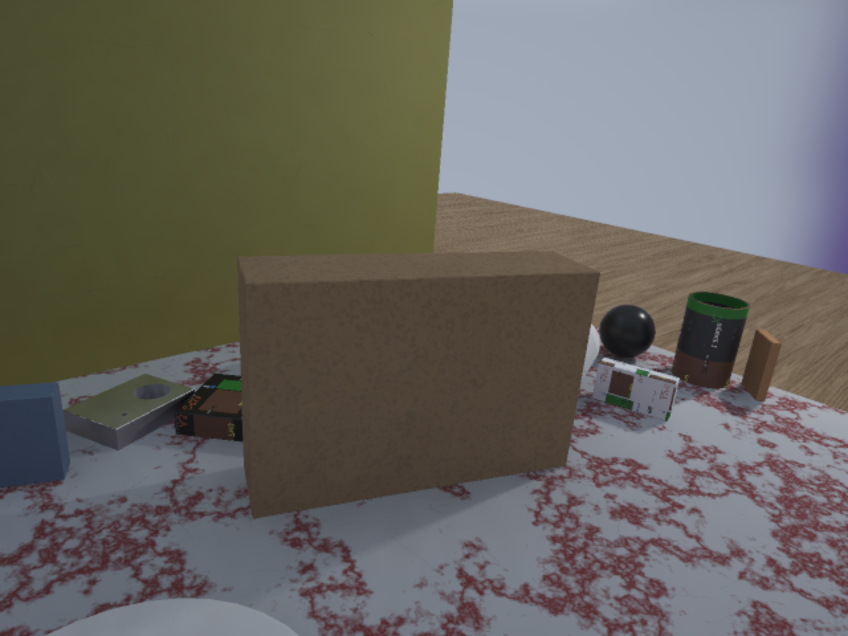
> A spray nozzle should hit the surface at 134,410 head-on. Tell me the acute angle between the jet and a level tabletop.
Roughly 89°.
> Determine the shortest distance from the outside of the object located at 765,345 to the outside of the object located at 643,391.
Roughly 0.122 meters.
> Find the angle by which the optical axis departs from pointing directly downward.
Roughly 70°.
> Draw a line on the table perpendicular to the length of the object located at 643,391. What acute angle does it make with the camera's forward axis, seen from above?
Roughly 32°.
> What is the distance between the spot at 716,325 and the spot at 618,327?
Roughly 0.107 meters.
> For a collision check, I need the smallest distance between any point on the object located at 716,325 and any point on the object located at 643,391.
Roughly 0.096 meters.
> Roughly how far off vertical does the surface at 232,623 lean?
Roughly 76°.
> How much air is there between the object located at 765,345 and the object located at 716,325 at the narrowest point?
Roughly 0.013 meters.
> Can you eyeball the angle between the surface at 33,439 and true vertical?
Roughly 0°.
